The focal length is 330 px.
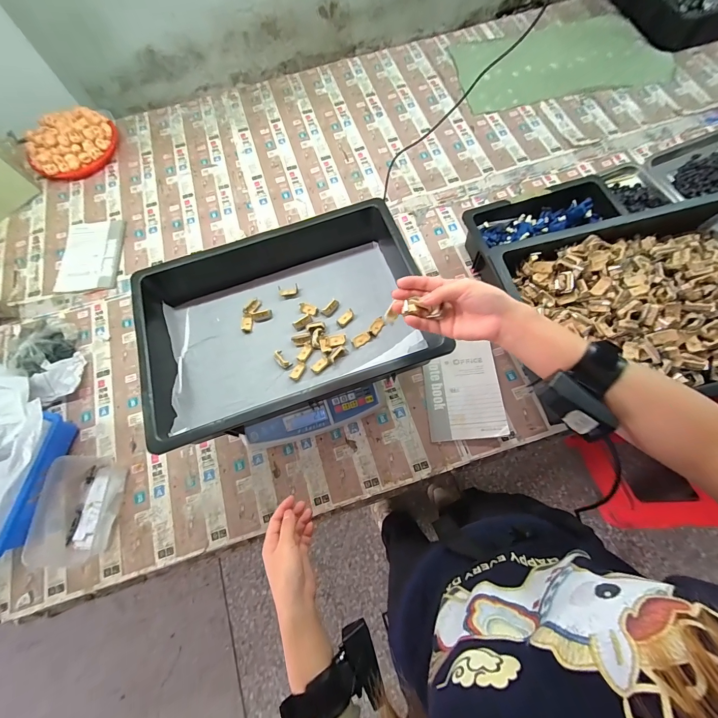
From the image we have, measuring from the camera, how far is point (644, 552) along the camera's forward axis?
123.0 centimetres

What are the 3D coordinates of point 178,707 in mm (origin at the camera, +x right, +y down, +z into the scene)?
(-648, 1250, 1175)

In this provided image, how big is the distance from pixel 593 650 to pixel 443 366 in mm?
517

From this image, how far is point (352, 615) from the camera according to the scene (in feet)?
3.99

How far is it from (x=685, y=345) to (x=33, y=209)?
1482mm

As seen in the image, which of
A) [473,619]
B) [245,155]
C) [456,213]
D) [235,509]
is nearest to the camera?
[473,619]

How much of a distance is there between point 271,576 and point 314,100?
1199 mm

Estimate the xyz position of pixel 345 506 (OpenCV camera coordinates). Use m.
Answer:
(-0.026, 0.280, 0.622)

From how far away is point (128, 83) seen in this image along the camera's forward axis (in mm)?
1792

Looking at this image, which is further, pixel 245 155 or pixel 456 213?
pixel 245 155

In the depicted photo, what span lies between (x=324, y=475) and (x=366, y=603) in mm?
925

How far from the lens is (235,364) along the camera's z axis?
0.57m

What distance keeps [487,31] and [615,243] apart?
101.4cm

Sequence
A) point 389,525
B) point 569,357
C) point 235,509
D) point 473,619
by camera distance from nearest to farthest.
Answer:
point 473,619 → point 569,357 → point 235,509 → point 389,525

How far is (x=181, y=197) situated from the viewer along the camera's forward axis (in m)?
0.88

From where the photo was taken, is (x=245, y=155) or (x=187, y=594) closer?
(x=245, y=155)

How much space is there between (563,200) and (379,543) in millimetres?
1242

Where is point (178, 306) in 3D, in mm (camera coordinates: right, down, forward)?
(-343, -100, 622)

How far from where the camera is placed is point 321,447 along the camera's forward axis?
0.64m

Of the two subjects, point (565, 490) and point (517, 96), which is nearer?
point (517, 96)

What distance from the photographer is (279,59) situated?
6.466 feet

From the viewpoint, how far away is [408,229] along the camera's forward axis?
81.3 centimetres

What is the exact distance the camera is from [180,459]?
0.65 m
